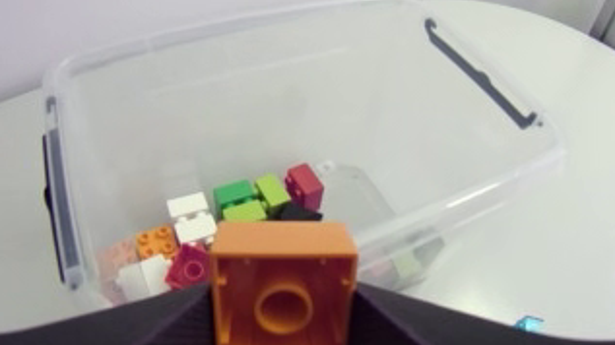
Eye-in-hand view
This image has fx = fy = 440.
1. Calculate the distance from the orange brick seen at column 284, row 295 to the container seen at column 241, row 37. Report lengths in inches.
Best guess: 9.1 in.
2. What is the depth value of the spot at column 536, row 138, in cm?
About 25.9 cm.
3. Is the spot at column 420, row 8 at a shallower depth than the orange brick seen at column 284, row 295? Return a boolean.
false
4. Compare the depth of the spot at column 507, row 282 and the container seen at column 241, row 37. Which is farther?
It would be the spot at column 507, row 282.
